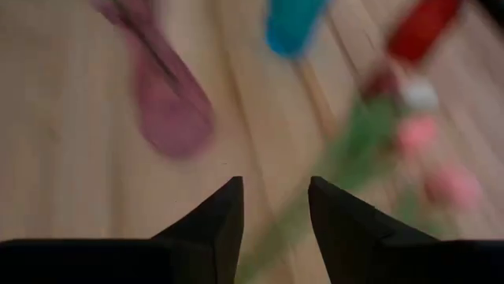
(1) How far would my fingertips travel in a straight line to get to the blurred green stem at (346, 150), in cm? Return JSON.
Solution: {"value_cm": 15.9}
